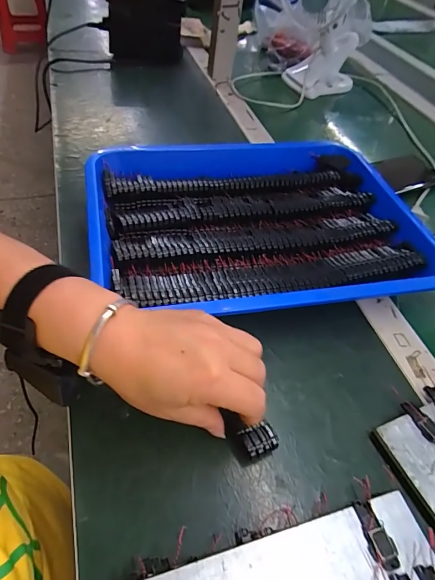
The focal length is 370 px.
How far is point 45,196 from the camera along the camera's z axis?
68.05 inches

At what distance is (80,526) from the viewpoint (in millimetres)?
244

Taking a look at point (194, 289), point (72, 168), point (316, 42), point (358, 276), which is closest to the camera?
point (194, 289)

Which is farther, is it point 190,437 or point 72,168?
point 72,168

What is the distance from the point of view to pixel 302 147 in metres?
0.52

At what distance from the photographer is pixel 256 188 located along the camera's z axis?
0.47 m

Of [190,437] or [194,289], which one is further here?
[194,289]

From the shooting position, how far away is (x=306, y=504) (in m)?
0.28

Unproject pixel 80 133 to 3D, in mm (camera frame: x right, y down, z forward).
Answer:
(-201, -229, 532)

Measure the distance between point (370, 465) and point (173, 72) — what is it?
2.557 ft

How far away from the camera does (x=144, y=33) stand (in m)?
0.78

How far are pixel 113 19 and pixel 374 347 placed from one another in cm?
82.5

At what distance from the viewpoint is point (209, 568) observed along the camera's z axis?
22.9 centimetres

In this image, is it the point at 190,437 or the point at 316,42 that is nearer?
the point at 190,437

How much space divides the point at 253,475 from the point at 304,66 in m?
0.79

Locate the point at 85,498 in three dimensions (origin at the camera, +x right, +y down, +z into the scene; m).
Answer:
(-0.091, 0.143, 0.254)

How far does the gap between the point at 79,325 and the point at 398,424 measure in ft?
0.86

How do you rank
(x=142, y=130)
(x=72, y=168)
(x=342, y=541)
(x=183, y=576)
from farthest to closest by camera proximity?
(x=142, y=130), (x=72, y=168), (x=342, y=541), (x=183, y=576)

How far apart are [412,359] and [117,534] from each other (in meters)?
0.29

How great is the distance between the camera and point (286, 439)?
0.988 ft

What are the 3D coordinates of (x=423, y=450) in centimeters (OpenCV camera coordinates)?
(16.0, 12.5, 30.7)

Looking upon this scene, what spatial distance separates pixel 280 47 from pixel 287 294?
70.4 cm

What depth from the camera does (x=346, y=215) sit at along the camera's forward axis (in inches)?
18.30
